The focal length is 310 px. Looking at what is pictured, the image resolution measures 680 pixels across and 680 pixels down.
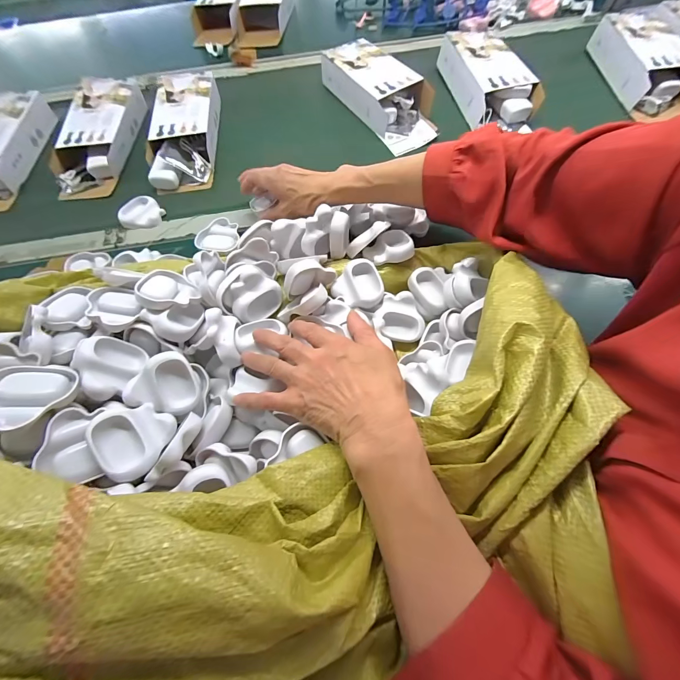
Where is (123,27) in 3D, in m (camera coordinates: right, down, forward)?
(-1.062, -1.528, 1.487)

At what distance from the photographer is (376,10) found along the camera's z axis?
2.344ft

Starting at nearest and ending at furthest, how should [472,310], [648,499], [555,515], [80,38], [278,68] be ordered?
[648,499] < [555,515] < [472,310] < [278,68] < [80,38]

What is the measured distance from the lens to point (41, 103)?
22.59 inches

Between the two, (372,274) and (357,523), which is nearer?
(357,523)

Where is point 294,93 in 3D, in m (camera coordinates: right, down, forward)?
(-0.093, -0.503, 0.624)

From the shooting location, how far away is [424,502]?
0.679 ft

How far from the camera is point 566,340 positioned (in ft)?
0.830

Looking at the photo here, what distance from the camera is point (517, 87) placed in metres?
0.511

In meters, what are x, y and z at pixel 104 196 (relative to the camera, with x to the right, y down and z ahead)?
(-0.395, -0.241, 0.513)

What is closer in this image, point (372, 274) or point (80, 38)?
point (372, 274)

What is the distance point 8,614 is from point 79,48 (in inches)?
92.32

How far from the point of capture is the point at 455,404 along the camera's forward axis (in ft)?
0.817

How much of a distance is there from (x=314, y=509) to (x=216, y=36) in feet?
3.252

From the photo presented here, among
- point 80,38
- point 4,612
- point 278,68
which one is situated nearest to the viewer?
point 4,612

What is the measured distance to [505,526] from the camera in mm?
216

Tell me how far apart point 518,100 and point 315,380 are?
600 millimetres

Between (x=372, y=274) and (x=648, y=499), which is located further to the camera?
(x=372, y=274)

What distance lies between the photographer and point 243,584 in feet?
0.519

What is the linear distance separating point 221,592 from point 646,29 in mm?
1002

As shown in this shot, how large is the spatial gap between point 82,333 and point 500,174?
47.2 centimetres

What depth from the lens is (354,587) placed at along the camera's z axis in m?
0.191

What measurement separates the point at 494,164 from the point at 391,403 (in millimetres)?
267
